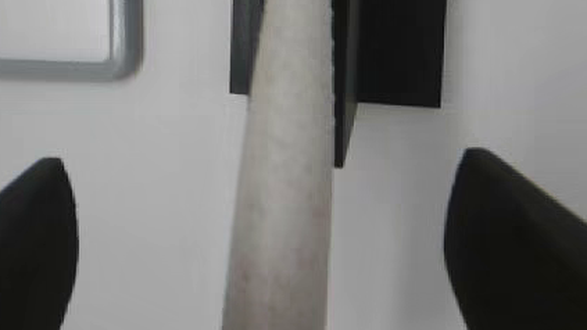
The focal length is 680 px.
(1) how far to the handle at (290, 218) from the fingertips
Give it in millimetres.
Solution: 6
